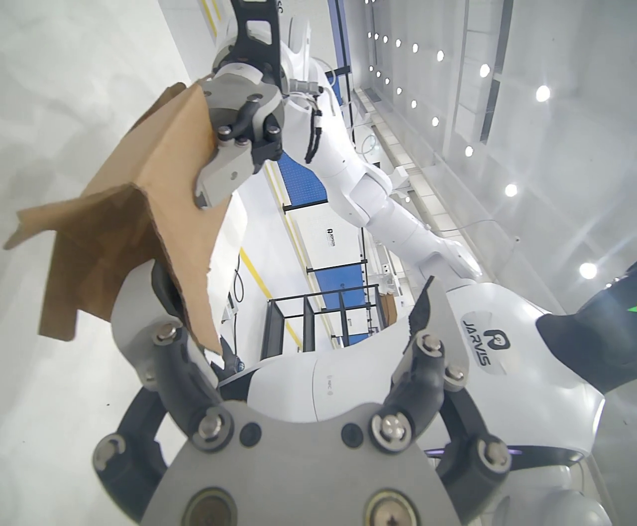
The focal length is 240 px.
The camera sees the spot at pixel (x=243, y=322) at a depth of 1.83 m.
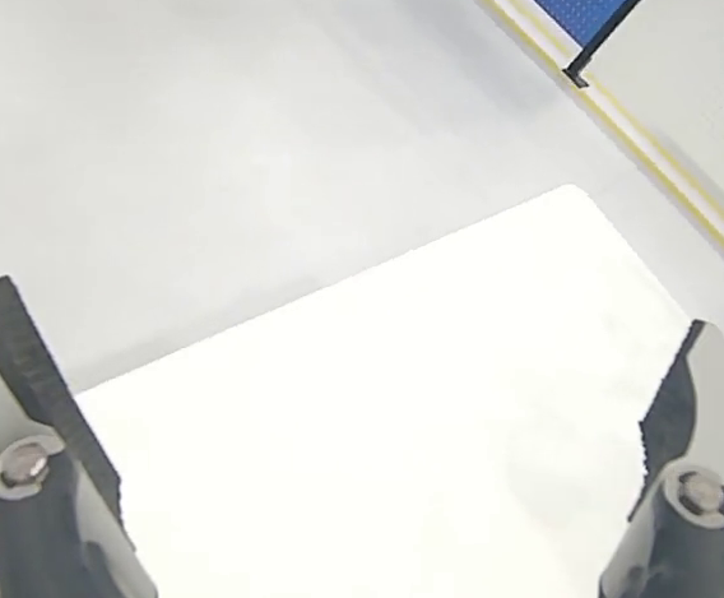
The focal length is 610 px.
The camera sees the spot at pixel (x=151, y=211) at a depth of 1.25 m.
